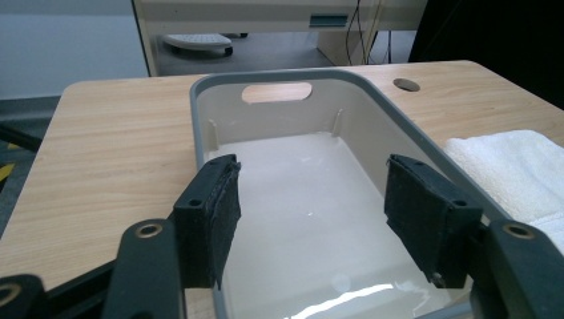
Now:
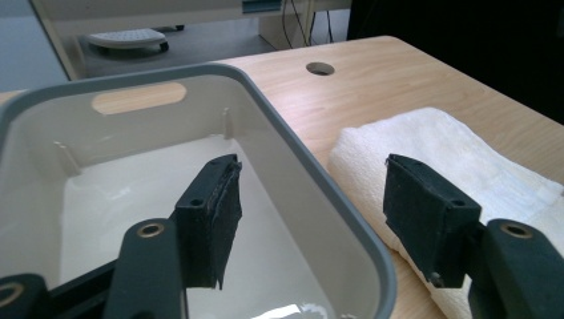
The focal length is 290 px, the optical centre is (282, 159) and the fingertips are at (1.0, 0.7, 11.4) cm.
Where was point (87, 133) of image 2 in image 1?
[231, 116]
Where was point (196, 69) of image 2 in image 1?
[325, 73]
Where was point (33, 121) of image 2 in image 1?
[203, 101]
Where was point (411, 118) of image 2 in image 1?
[513, 137]
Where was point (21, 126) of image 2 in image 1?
[199, 104]
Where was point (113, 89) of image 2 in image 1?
[259, 82]
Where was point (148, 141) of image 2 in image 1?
[271, 130]
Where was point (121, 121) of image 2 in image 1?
[257, 110]
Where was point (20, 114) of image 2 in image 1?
[199, 94]
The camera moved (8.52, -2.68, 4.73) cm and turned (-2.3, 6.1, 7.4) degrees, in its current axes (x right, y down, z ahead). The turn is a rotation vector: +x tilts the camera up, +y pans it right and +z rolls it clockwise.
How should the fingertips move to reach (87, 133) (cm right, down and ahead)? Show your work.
Match in image 1: (231, 116)
Lens distortion: small
Without the rotation = (231, 116) rotated by (2.3, -6.1, -7.4) degrees = (192, 112)
Disparity in x = 192 - 87 = 105 px
Pixels from centre = 192 - 282 = -90 px
Depth = (focal length * move right - pixels from centre * move ahead) / disparity = (290 * 8.52 - (-90) * 4.73) / 105 = (2470.8 - (-425.7)) / 105 = 2896.5 / 105 = 27.6 cm
Right of the camera: about -18.8 cm
Down from the camera: about -2.5 cm
Offset = (right, down, depth) - fingertips = (-18.8, -2.5, 27.6) - (1.0, 0.7, 11.4) = (-19.8, -3.2, 16.2) cm
Is that point where the fingertips would close? no
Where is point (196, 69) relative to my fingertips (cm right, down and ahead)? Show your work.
Match in image 1: (325, 73)
Lens distortion: small
Without the rotation = (325, 73) rotated by (2.3, -6.1, -7.4) degrees = (282, 58)
Disparity in x = 282 - 196 = 86 px
Pixels from centre = 282 - 282 = 0 px
Depth = (focal length * move right - pixels from centre * move ahead) / disparity = (290 * 8.52 - 0 * 4.73) / 86 = (2470.8 - 0) / 86 = 2470.8 / 86 = 28.7 cm
Right of the camera = (x - centre x) * depth / focal length = (196 - 282) * 28.7 / 290 = -8.5 cm
Down from the camera = (y - centre y) * depth / focal length = (69 - 159) * 28.7 / 290 = -8.9 cm
Offset = (right, down, depth) - fingertips = (-8.5, -8.9, 28.7) - (1.0, 0.7, 11.4) = (-9.5, -9.6, 17.3) cm
Is that point where the fingertips would close? no
